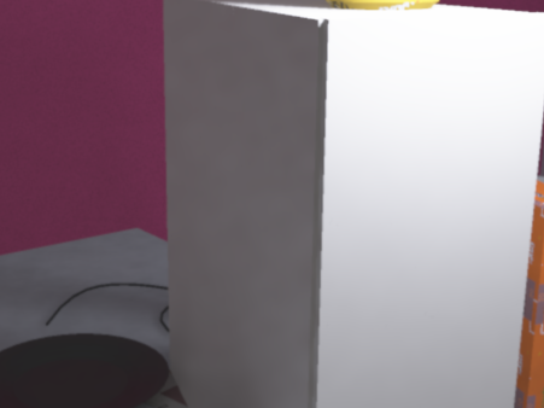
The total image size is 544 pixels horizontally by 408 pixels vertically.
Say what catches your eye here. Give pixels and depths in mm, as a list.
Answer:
- plate (69, 378): 1057 mm

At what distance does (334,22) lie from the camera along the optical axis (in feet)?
1.761

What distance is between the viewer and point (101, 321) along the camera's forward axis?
1.239m

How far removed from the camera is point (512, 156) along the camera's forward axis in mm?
602

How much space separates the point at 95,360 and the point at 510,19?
2.387 feet

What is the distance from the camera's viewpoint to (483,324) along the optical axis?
2.069ft

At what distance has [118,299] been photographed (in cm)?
132.1

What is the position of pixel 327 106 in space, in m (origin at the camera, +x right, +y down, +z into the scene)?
(0.035, -0.061, 0.549)

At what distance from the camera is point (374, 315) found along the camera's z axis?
0.600 meters

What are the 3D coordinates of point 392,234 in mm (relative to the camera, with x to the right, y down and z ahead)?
(80, 21, 588)

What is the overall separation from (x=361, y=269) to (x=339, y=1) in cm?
19.9

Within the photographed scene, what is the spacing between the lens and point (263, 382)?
70.9 centimetres

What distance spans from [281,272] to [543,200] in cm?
30.6

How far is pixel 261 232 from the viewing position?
686mm
